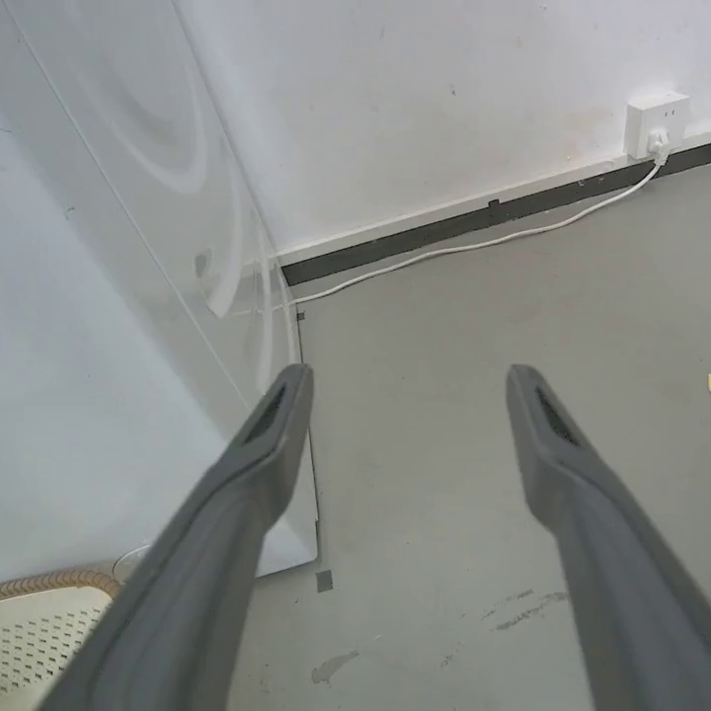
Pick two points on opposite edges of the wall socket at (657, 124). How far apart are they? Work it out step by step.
Real size ≈ 10.0 cm
Opposite edges: (626, 123), (685, 126)
Apparent size = √((685 - 626)² + (126 - 123)²) = 59 px
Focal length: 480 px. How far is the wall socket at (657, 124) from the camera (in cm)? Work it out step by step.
Distance = focal length · real size / apparent size = 480 · 10.0 / 59 = 81.4 cm
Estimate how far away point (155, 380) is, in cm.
28.7
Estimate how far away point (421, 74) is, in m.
0.707
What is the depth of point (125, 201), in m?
0.277
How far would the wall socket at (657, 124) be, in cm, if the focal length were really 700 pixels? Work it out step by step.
Distance = focal length · real size / apparent size = 700 · 10.0 / 59 = 118.6 cm
